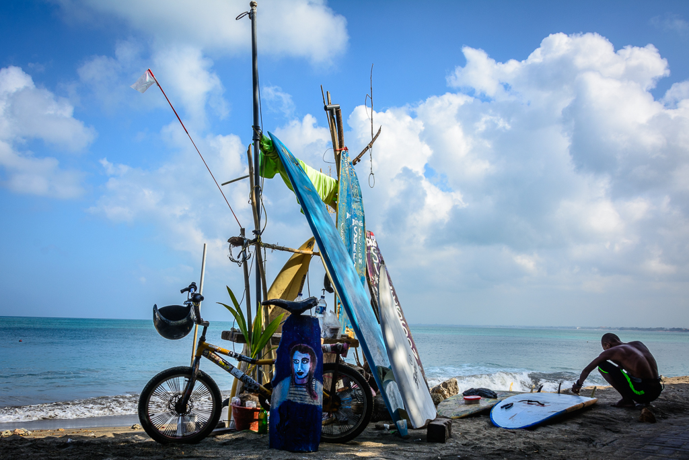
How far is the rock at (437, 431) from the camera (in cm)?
382.8
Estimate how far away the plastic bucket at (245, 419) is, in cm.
406.6
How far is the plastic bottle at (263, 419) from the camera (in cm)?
392.6
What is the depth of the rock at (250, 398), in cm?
429.3
